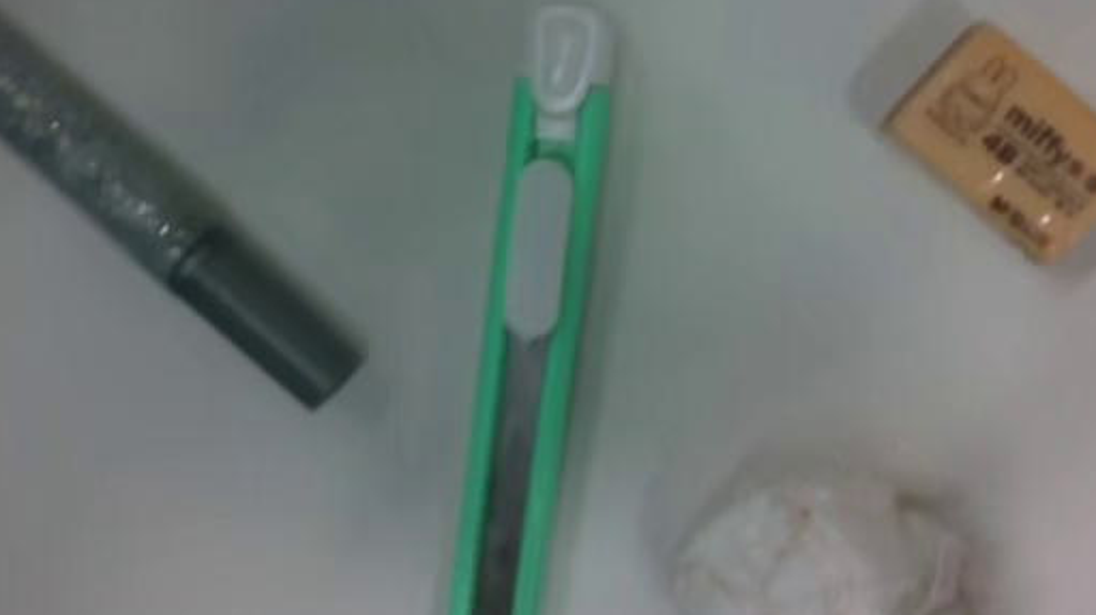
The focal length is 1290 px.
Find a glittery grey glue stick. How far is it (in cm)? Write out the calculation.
Pixel: (80, 166)
Edges: (45, 176), (108, 106)
Size in the image = √((108 - 45)² + (176 - 106)²) = 94 px
Real size ≈ 1.6 cm
Distance = focal length × real size / size in the image = 1290 × 1.6 / 94 = 22.0 cm
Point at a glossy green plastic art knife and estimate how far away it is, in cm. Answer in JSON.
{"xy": [528, 358], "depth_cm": 20.9}
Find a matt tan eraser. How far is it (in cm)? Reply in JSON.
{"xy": [1015, 142], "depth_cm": 19.4}
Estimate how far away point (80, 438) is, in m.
0.227
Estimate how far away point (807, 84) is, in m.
0.209
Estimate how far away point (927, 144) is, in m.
0.196
